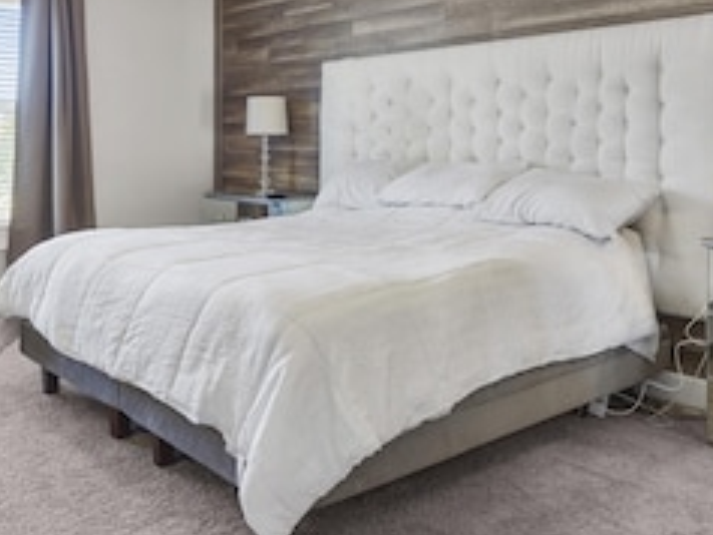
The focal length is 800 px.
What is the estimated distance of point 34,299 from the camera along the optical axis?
127 inches

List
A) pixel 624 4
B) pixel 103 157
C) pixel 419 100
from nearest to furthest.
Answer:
pixel 624 4 → pixel 419 100 → pixel 103 157

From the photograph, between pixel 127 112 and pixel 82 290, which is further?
pixel 127 112

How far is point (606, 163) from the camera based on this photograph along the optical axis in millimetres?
3646

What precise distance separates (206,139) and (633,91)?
349cm

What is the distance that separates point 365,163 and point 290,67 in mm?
1220

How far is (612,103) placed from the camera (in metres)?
3.58

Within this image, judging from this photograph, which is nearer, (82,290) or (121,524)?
(121,524)

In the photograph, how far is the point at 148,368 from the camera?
2.57m

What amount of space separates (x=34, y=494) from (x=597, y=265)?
2.13m

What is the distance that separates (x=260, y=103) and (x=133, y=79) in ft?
3.38

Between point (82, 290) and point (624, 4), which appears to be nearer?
point (82, 290)

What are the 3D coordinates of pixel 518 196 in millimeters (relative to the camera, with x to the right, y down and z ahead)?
(707, -336, 3562)

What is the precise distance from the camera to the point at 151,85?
18.5 ft

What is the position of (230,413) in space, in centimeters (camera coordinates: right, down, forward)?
(-35, 38, 228)

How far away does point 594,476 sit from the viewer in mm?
2857

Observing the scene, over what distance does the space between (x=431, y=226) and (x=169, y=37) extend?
303 centimetres

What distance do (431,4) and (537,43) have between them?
2.71 ft

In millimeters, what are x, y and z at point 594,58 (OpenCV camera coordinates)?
(1080, -974, 3613)

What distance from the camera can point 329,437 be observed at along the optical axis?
7.15 ft

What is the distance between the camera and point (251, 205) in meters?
5.39

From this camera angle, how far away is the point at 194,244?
10.3 ft

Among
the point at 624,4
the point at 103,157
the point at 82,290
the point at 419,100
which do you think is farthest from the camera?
the point at 103,157
